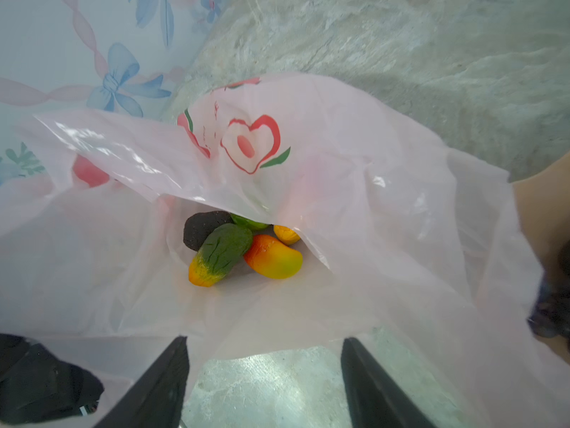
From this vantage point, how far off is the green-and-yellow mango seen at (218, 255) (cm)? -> 26.5 cm
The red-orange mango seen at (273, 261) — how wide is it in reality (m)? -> 0.043 m
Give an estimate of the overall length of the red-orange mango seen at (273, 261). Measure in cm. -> 6.3 cm
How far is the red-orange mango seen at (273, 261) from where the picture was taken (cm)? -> 27.7 cm
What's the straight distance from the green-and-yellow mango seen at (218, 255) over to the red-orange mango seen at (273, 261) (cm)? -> 6.3 cm
